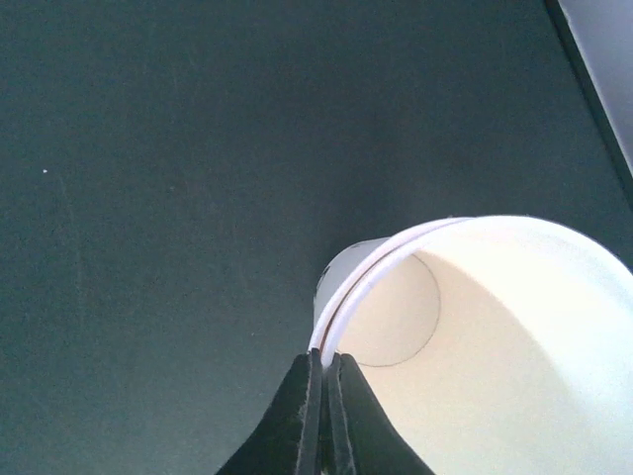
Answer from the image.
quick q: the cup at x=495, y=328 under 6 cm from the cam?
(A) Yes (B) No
(B)
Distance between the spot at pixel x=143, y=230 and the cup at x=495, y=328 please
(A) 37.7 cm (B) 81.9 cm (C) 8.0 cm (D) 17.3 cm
(D)
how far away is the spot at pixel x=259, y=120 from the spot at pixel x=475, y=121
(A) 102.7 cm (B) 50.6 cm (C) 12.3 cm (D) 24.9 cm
(C)
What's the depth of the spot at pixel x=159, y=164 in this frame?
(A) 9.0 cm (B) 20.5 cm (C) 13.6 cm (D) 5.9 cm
(B)
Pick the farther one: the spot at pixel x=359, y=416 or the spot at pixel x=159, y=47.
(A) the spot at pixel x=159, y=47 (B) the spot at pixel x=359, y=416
(A)
